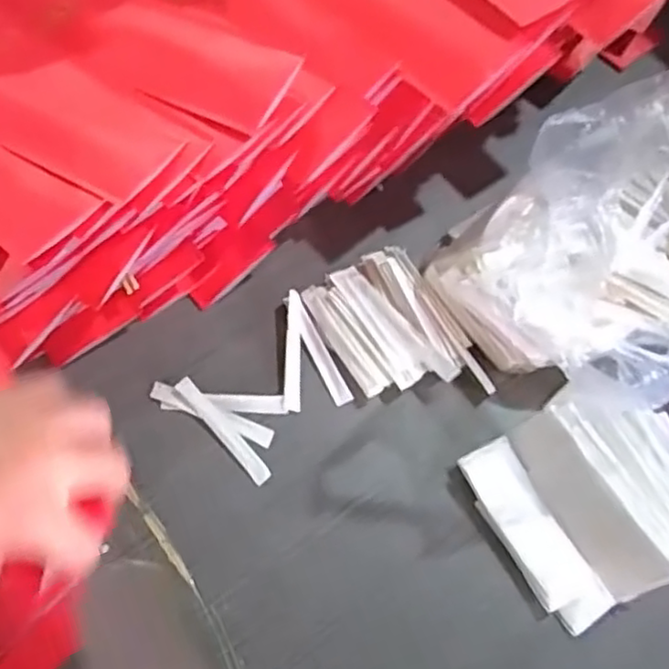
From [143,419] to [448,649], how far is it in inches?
9.75

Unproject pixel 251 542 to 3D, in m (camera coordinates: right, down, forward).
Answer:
(-0.057, 0.138, 0.449)

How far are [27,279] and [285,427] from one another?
204mm

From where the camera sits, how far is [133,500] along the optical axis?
1.457 ft

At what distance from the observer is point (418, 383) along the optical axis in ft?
1.72

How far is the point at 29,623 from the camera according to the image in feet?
1.27

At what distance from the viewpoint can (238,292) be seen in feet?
1.73

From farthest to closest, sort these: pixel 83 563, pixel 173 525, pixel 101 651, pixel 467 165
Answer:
pixel 467 165 > pixel 173 525 > pixel 101 651 > pixel 83 563

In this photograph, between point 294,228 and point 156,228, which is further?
point 294,228

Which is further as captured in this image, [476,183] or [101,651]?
[476,183]

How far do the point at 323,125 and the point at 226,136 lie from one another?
2.88 inches

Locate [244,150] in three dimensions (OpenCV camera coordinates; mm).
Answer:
(-64, -125, 466)

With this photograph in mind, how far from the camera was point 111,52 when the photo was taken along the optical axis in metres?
0.49

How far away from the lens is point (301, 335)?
0.52m

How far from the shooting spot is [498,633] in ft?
1.48

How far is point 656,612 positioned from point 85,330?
43.0 cm

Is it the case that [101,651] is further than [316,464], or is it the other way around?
[316,464]

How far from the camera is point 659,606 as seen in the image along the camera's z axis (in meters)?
0.49

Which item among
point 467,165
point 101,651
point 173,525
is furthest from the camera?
point 467,165

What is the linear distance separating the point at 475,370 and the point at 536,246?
10.0cm

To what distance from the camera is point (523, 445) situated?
510 millimetres

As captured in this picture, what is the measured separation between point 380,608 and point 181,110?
0.36 meters

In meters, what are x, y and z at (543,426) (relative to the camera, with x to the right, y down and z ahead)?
(0.139, 0.064, 0.501)
